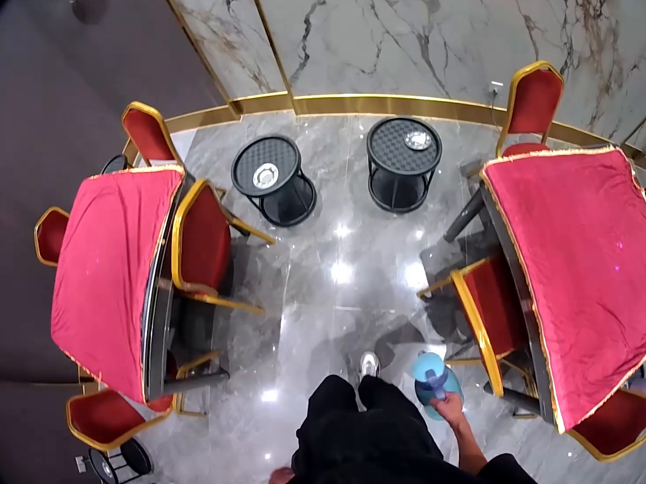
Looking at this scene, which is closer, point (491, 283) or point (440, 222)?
point (491, 283)

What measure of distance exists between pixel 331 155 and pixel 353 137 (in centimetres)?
20.6

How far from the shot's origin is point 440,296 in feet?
4.48

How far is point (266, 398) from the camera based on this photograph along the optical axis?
1289 mm

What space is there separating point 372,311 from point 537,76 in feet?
4.71

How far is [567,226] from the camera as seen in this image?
0.63 m

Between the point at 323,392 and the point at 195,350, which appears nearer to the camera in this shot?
the point at 323,392

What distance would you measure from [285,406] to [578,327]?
139.3 cm

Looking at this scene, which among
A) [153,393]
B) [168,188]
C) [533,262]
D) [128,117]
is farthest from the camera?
[128,117]

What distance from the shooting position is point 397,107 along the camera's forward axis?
1795mm

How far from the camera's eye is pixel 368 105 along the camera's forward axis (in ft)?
5.95

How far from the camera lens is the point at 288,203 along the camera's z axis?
1.63 m

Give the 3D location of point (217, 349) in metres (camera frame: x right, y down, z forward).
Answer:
(-0.629, 0.627, 1.431)

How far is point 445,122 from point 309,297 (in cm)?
143.1

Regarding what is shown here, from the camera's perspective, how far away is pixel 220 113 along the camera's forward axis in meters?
1.97

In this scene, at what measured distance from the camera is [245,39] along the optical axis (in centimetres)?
123.5

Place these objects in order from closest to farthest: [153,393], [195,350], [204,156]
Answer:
[153,393] → [195,350] → [204,156]

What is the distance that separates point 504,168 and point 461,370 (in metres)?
1.05

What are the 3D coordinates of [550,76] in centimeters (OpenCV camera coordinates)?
(98.4, -74.9, 71.4)

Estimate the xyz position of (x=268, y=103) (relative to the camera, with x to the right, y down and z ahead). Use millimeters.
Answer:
(-433, -1057, 1872)

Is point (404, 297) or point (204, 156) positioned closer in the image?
point (404, 297)

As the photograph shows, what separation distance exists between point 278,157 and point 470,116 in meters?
1.36

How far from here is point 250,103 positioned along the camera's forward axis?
1.88 m
